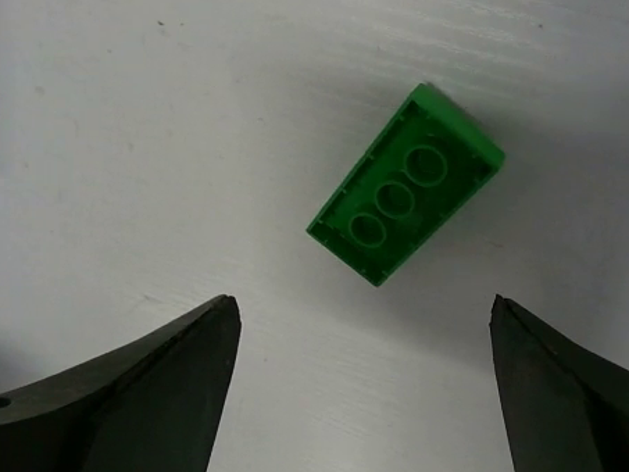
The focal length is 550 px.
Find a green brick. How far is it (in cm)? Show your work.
Location: (432, 158)
Endpoints: (364, 154), (446, 220)
Span in the image = √((446 - 364)² + (220 - 154)²) = 105 px
Actual span ≈ 3.1 cm
Distance from the camera = focal length × actual span / span in the image = 550 × 3.1 / 105 = 16.2 cm
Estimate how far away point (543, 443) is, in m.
0.104
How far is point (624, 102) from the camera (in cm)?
13.9
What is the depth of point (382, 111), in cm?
16.4
